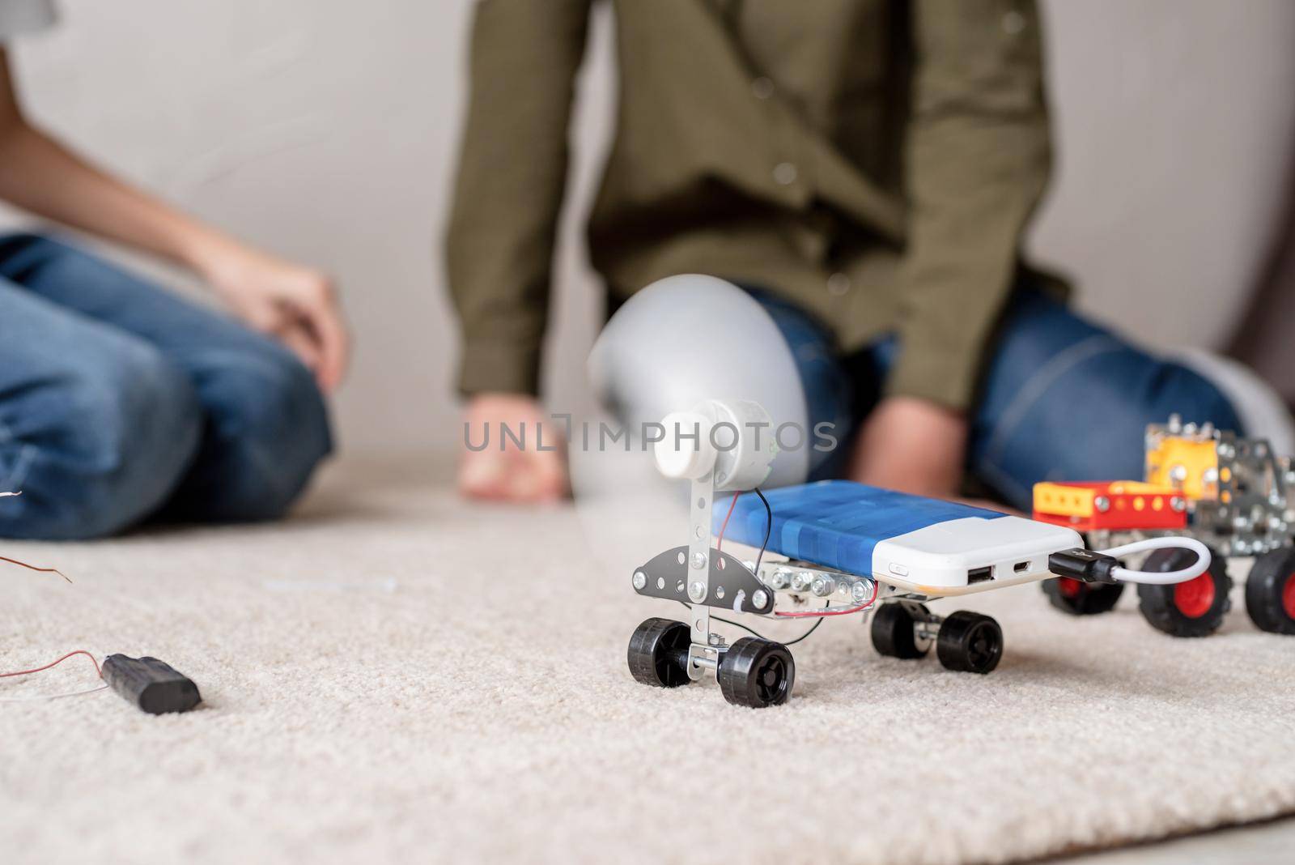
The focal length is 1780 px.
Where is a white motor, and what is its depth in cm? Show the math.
Location: (719, 443)
Edge pixels: (654, 445), (777, 445)
Span in pixels = 777 - 654 = 123 px
Real span ~ 4.6 cm
Distance = focal length * real span / span in pixels = 1780 * 4.6 / 123 = 66.6 cm
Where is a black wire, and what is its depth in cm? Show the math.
Location: (757, 577)
Edge pixels: (757, 487), (774, 641)
Span in pixels = sqrt((774 - 757)**2 + (641 - 487)**2) = 155 px
Real span ~ 6.0 cm
Distance = focal length * real span / span in pixels = 1780 * 6.0 / 155 = 68.9 cm
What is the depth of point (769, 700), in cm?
67.7
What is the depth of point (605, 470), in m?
0.755
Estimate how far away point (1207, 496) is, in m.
0.821
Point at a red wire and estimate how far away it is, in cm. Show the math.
Location: (832, 611)
Edge pixels: (776, 616), (876, 598)
Span in pixels = sqrt((876 - 776)**2 + (616 - 598)**2) = 102 px
Real span ~ 3.9 cm
Distance = focal length * real span / span in pixels = 1780 * 3.9 / 102 = 68.1 cm
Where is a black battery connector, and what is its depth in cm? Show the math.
Location: (150, 683)
Edge pixels: (104, 667), (200, 702)
Span in pixels = sqrt((200 - 104)**2 + (702 - 667)**2) = 102 px
Real span ~ 3.8 cm
Distance = focal length * real span / span in pixels = 1780 * 3.8 / 102 = 66.3 cm
